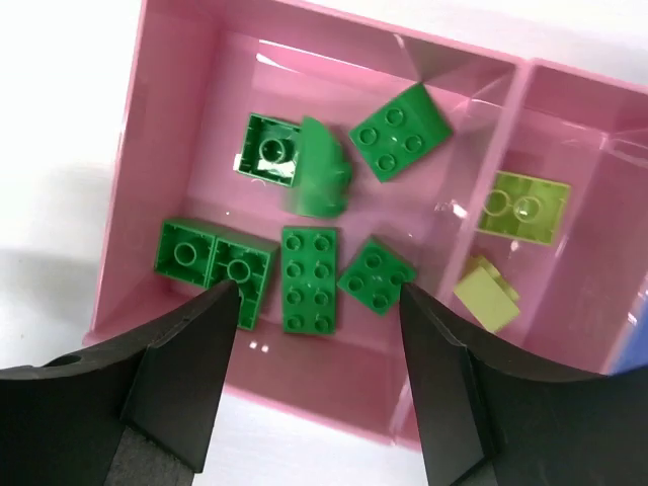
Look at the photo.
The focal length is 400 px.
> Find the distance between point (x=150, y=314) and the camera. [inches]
Depth: 8.3 in.
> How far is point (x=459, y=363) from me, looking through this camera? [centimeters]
I'd say 7.9 cm.
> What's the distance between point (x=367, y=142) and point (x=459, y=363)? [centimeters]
Looks like 14.3 cm.
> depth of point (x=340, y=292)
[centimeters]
It's 23.8 cm away.
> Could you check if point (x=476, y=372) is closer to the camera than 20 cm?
Yes.
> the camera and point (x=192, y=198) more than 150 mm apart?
Yes.
